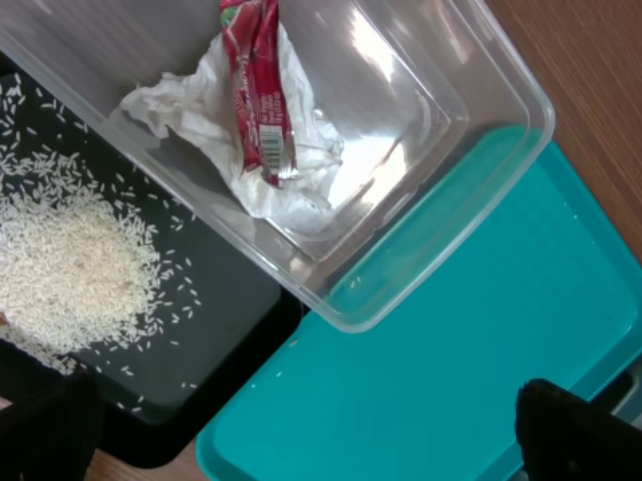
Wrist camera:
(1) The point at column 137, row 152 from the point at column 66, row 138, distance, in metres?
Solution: 0.110 metres.
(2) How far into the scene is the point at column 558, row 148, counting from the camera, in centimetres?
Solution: 36.8 centimetres.
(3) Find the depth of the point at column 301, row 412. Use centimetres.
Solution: 39.4 centimetres.
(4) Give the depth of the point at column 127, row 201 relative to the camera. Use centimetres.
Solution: 31.2 centimetres.
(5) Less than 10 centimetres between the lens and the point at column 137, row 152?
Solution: No.
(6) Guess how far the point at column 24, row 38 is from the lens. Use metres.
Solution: 0.260 metres.
